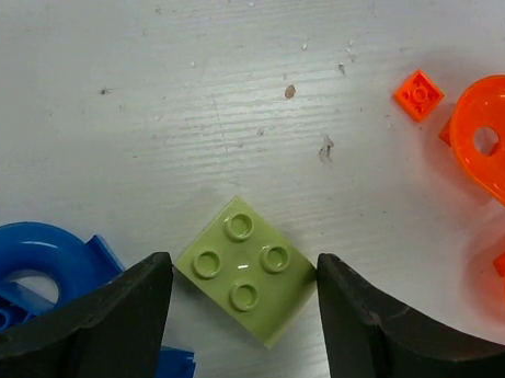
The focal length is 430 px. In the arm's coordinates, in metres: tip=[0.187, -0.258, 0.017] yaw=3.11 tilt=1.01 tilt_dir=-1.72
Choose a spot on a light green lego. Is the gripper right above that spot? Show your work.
Light green lego: pixel (240, 260)
Spot straight below the gripper: (249, 263)
Gap right in the image ≈ -0.004 m
Gap up in the image ≈ 0.001 m
Image right, in the arm's axes = (cos(yaw), sin(yaw)) = (cos(3.11), sin(3.11)) = (-1.000, 0.032)
Image up, in the arm's axes = (-sin(yaw), cos(yaw)) = (-0.032, -1.000)
Move = gap right * image right + gap up * image up = -0.004 * (-1.000, 0.032) + 0.001 * (-0.032, -1.000) = (0.004, -0.001) m
Target = tip + move = (0.187, -0.258) + (0.004, -0.001) = (0.191, -0.259) m
Length of the move = sqrt(0.004^2 + (-0.001)^2) = 0.004 m
Lined up (within 0.02 m)? 0.004 < 0.02, so yes
